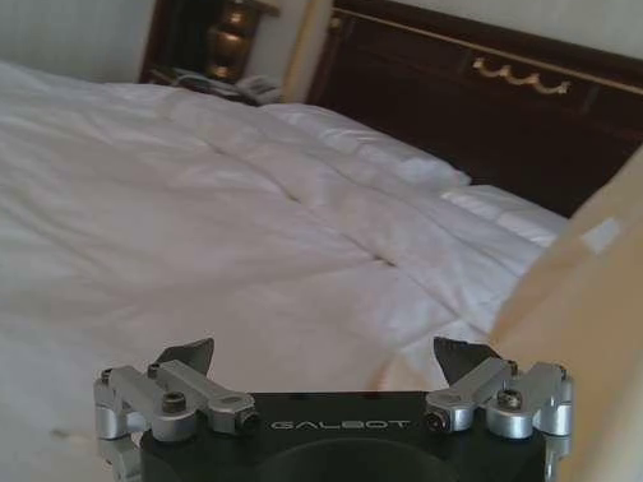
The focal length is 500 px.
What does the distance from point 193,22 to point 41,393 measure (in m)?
3.705

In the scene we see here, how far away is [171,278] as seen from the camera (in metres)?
0.627

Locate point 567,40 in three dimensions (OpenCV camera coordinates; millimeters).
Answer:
(846, -694, 1752)

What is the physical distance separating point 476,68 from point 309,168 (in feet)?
3.541

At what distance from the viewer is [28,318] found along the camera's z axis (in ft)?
1.500

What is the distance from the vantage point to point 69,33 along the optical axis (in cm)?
322.4

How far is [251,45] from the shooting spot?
2827 millimetres

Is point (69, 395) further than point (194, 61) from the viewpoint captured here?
No

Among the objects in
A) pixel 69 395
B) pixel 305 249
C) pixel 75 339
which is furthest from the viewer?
pixel 305 249

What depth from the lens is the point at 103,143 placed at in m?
1.025

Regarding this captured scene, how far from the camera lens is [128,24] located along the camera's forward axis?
3456 mm

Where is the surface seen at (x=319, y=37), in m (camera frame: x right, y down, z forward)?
(-0.010, -1.015, 2.488)

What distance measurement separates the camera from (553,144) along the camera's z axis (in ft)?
5.750

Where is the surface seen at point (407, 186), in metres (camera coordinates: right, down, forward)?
(0.210, -0.133, 1.244)

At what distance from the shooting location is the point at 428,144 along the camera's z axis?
207.3 centimetres

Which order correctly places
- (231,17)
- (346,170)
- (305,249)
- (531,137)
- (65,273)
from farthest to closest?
(231,17) → (531,137) → (346,170) → (305,249) → (65,273)

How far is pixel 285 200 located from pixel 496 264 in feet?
1.408

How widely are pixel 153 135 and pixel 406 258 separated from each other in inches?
27.04

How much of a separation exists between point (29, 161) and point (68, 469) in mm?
599

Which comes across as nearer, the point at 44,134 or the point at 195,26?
the point at 44,134

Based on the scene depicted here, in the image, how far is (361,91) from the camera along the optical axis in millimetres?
2281

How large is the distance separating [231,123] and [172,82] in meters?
1.148

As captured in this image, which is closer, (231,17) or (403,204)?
(403,204)
